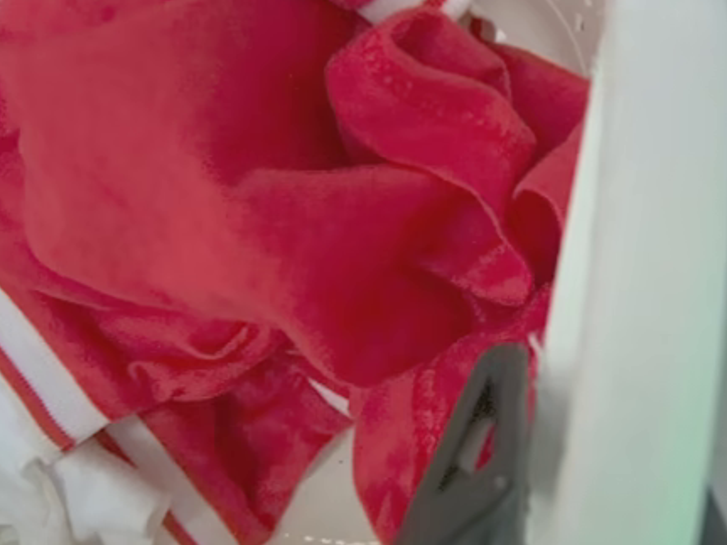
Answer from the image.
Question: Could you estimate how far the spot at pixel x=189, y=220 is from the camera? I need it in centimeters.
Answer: Approx. 16.7 centimeters

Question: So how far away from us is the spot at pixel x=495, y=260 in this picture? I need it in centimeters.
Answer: Approx. 17.1 centimeters

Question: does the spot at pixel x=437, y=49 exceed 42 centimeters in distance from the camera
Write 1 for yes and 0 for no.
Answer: 0

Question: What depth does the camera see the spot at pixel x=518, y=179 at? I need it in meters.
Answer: Approx. 0.168 meters

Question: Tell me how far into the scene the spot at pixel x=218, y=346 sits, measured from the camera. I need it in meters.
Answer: Approx. 0.210 meters

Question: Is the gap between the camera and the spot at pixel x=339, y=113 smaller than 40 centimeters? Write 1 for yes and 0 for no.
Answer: 1

